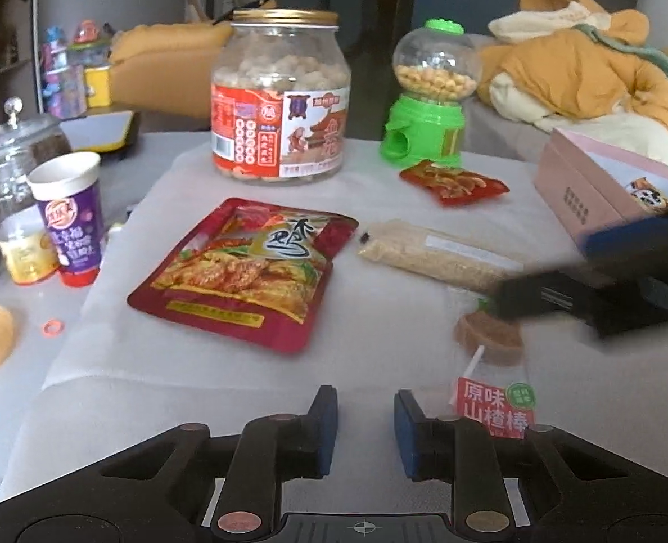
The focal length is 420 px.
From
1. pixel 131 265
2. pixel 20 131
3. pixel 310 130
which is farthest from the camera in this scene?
pixel 20 131

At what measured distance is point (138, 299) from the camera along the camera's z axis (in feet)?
0.660

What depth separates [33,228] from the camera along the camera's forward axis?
1.207ft

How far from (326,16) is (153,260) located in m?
0.225

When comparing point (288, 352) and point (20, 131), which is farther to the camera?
point (20, 131)

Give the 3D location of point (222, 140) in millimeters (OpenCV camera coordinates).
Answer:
(-91, -106, 324)

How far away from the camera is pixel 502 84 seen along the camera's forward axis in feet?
3.186

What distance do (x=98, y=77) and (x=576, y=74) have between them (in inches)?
113.17

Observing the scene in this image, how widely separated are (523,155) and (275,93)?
73.7cm

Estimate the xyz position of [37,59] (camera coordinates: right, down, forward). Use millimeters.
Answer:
(-1730, -1246, 1759)

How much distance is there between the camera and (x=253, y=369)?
179 mm

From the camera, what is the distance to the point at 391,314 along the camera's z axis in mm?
217

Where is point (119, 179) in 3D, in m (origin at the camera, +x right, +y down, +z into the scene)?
(-0.347, -0.152, 0.608)

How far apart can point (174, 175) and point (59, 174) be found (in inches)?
5.95

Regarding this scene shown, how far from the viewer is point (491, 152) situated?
3.334 ft

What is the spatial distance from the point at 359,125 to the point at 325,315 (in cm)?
221.1

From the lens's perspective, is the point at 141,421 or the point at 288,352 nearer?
the point at 141,421

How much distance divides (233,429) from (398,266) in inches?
5.49

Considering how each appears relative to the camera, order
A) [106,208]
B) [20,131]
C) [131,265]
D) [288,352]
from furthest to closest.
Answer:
[106,208]
[20,131]
[131,265]
[288,352]

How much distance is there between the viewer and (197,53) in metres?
1.246

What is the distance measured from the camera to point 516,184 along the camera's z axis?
393 millimetres

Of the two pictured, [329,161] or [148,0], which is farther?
[148,0]

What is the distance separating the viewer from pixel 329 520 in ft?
0.193
